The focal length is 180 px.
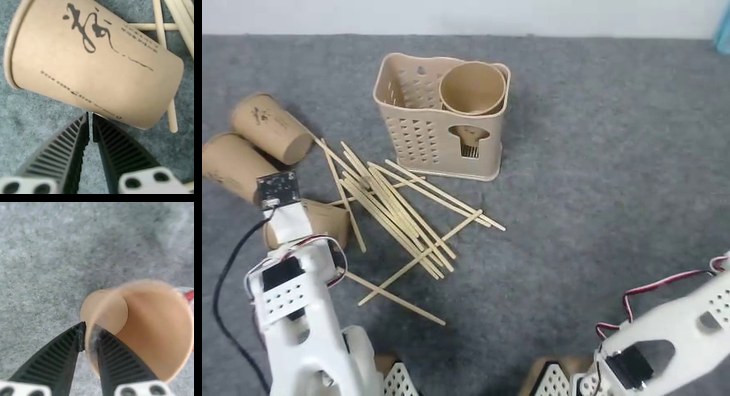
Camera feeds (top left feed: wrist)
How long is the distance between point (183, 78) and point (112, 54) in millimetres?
72

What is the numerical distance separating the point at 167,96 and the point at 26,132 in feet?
0.376

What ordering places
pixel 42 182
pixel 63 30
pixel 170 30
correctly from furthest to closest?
pixel 170 30, pixel 63 30, pixel 42 182

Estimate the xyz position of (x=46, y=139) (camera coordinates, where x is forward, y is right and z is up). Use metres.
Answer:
(0.151, -0.041, -0.035)

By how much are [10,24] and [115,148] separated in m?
0.130

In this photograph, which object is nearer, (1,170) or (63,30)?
(63,30)

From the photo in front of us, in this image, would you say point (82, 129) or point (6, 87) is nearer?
point (82, 129)

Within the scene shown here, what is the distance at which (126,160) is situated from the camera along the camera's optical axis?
8.6 cm

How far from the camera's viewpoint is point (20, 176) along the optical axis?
0.244 feet

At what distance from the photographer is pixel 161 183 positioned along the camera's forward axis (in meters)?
0.069

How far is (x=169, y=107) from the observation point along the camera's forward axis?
0.134 meters

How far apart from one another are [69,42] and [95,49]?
0.043 feet

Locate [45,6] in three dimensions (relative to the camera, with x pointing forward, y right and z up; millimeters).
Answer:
(91, -25, 44)

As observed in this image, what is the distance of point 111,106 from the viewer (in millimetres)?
102

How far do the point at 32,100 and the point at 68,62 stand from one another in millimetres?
72

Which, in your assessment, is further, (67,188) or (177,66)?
(177,66)

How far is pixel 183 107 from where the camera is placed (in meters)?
0.137

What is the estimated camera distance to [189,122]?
137 millimetres

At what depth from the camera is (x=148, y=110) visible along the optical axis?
10.1 centimetres

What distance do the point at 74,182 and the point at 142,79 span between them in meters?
0.061

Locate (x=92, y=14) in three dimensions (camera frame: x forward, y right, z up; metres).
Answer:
(0.094, -0.002, 0.042)

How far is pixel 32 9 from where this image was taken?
91mm

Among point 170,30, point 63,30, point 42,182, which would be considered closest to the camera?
point 42,182
